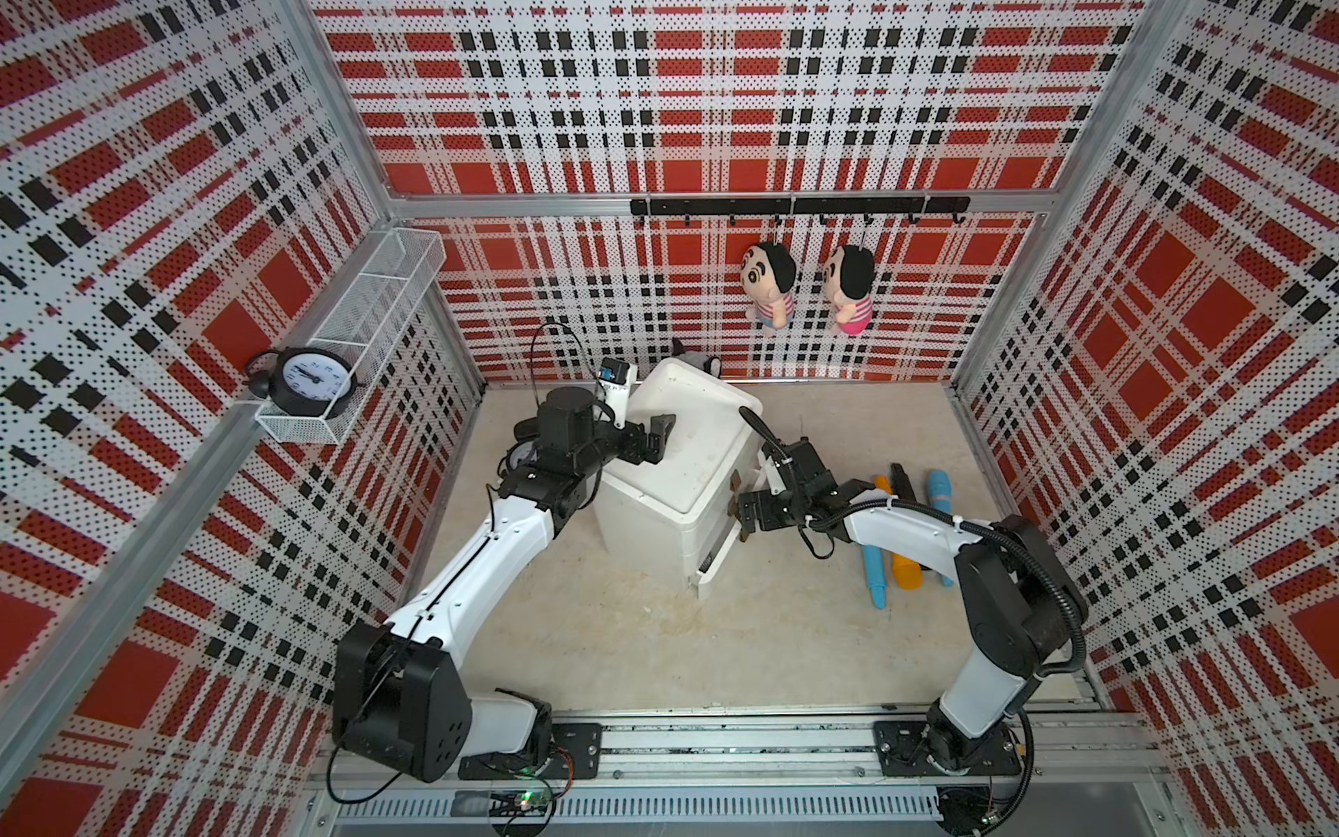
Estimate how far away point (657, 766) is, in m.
0.74
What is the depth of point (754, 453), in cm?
88.8
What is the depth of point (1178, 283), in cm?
71.2
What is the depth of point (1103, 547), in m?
0.85
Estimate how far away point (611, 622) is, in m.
0.88
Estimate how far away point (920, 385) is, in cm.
125.0
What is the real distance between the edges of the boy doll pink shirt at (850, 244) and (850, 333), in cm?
16.9
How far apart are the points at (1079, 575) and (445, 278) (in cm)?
132.9
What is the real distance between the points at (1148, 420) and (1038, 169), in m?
0.47
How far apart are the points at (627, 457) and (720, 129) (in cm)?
56.0
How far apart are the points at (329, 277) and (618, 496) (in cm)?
56.5
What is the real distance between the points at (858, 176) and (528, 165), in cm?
57.5
